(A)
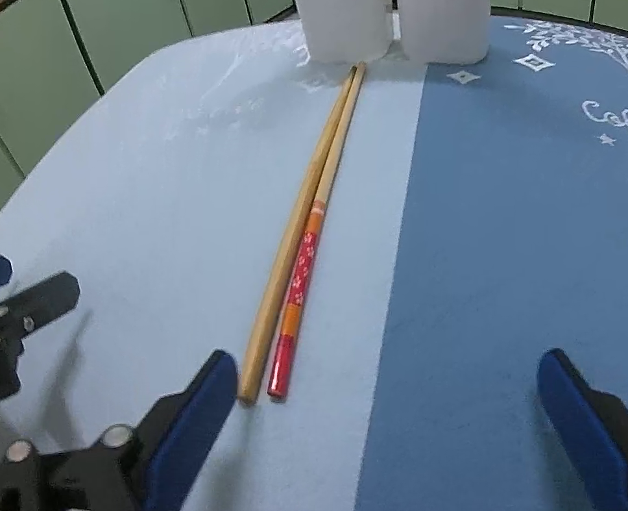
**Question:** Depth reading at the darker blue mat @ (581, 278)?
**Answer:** about 12.8 cm

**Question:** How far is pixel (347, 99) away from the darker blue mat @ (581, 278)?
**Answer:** about 17.2 cm

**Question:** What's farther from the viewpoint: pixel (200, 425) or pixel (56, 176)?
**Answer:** pixel (56, 176)

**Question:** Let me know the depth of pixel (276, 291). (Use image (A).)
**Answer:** about 15.5 cm

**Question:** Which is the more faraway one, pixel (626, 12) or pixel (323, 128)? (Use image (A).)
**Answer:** pixel (626, 12)

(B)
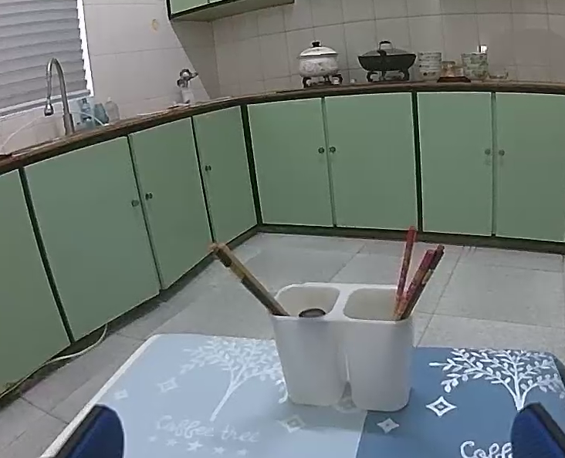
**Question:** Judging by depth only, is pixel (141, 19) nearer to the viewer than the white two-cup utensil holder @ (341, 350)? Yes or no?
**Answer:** no

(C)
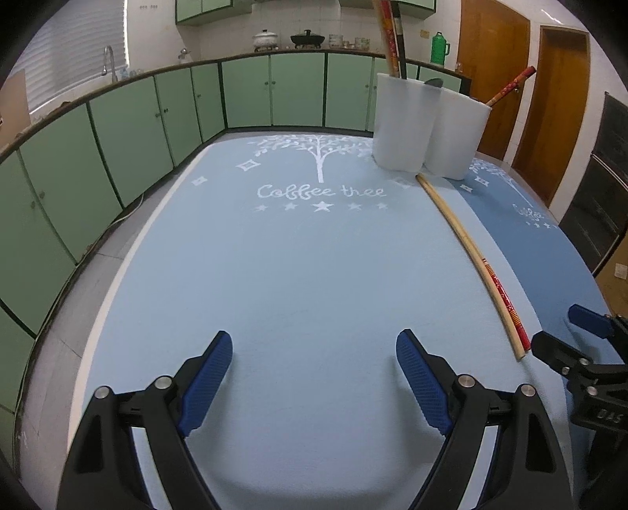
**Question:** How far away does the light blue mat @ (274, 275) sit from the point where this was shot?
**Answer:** about 16.3 cm

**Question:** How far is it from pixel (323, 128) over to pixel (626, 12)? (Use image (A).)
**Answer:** about 200.5 cm

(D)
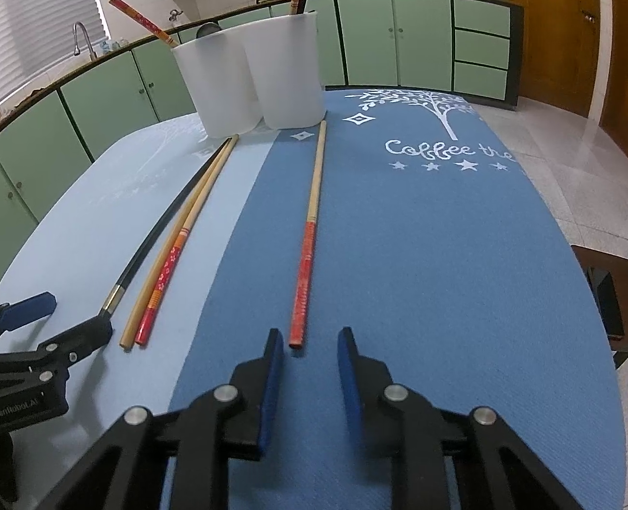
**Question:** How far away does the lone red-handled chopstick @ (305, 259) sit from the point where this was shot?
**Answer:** about 15.9 cm

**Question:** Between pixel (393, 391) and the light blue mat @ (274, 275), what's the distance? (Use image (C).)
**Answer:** about 10.6 cm

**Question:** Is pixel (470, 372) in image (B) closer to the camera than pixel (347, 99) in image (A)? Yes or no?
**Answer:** no

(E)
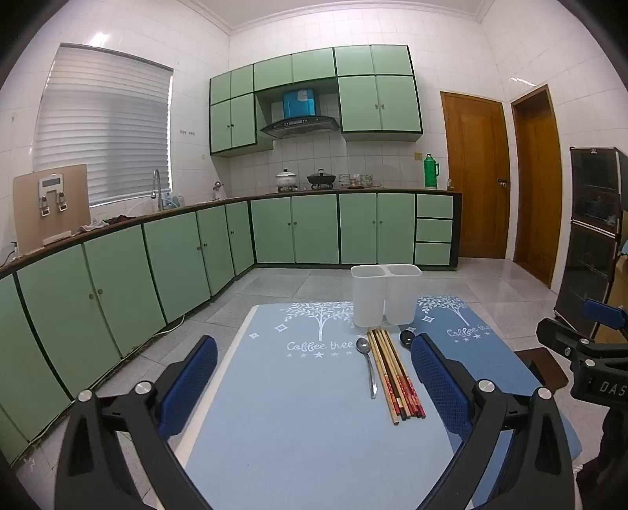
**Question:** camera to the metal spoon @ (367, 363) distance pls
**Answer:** about 40.0 cm

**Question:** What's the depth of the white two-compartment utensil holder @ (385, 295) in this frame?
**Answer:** about 49.4 cm

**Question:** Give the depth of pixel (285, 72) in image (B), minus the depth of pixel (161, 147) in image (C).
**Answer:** 177.1 cm

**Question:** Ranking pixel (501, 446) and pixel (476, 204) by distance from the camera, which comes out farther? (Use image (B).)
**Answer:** pixel (476, 204)

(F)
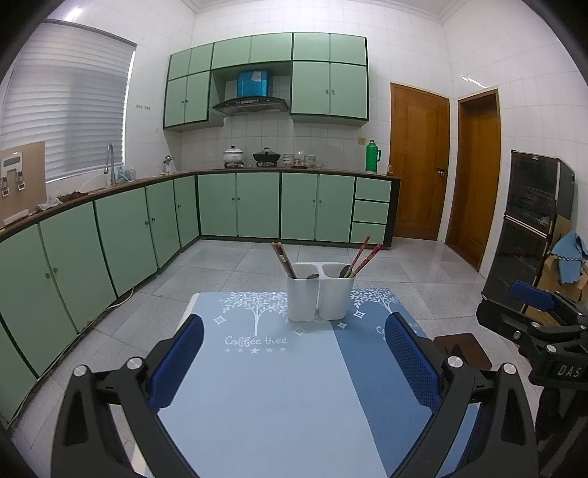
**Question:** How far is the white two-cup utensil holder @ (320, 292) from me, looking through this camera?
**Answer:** about 49.3 cm

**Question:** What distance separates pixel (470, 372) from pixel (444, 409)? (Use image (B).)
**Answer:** about 7.5 cm

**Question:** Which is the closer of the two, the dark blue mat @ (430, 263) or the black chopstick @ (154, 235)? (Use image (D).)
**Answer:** the dark blue mat

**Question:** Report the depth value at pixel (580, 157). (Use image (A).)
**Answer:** about 16.9 cm

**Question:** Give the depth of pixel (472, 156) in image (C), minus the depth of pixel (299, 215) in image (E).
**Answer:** -209.0 cm

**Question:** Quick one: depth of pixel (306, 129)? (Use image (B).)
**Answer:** about 241.4 cm

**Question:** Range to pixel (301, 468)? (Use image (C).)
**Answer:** about 8.5 cm

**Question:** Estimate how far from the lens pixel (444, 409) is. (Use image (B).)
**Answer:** about 47.0 cm

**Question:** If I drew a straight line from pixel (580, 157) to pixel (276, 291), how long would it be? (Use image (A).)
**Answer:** about 16.6 cm

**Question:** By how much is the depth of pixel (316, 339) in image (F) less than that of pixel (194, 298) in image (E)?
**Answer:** 117.9 cm

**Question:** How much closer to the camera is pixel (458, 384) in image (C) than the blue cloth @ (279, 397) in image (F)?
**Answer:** 25.5 cm

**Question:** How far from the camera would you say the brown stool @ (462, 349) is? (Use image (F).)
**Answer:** about 68.4 cm

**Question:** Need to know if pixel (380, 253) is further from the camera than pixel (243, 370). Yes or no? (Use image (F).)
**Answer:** yes

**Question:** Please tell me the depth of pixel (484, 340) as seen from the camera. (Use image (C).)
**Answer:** about 12.8 cm

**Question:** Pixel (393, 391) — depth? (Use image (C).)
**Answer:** about 11.1 cm

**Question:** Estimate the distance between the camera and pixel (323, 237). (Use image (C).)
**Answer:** about 18.9 cm

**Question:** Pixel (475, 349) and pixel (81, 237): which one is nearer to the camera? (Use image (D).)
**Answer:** pixel (475, 349)

